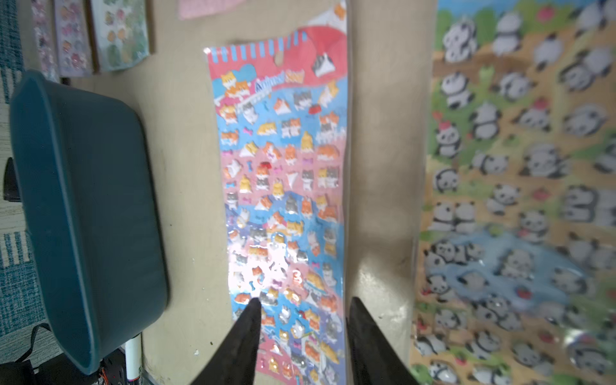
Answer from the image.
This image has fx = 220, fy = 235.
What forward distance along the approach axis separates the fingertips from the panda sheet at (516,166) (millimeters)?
Looking down the gripper's axis, the fingertips are behind the panda sheet at (516,166) by 18 millimeters.
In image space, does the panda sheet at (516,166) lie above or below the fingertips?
The panda sheet at (516,166) appears above the fingertips in the photo.
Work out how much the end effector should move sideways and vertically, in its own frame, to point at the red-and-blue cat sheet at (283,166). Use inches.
The alignment correction needed for the red-and-blue cat sheet at (283,166) in the gripper frame is 0.5 inches to the left and 1.6 inches up.
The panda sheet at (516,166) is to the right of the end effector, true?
Yes
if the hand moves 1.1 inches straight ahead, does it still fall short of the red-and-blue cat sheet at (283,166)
Yes
